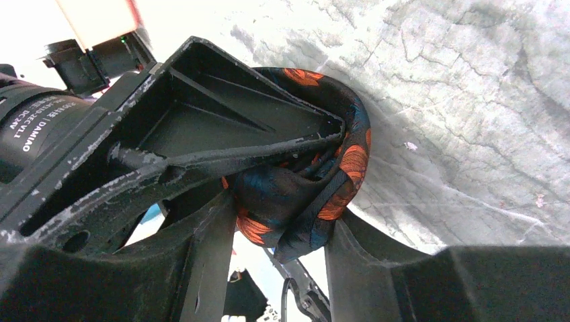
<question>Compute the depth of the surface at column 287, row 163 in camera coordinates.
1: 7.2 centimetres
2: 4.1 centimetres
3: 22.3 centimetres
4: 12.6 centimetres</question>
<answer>4</answer>
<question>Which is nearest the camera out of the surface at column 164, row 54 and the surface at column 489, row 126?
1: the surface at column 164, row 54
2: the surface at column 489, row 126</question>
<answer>2</answer>
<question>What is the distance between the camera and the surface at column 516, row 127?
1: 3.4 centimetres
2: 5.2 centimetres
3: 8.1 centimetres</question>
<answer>3</answer>
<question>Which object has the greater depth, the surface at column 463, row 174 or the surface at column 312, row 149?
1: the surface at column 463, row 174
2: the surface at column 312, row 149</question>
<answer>2</answer>
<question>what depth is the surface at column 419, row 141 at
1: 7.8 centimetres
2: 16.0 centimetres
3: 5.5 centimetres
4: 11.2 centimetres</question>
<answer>4</answer>
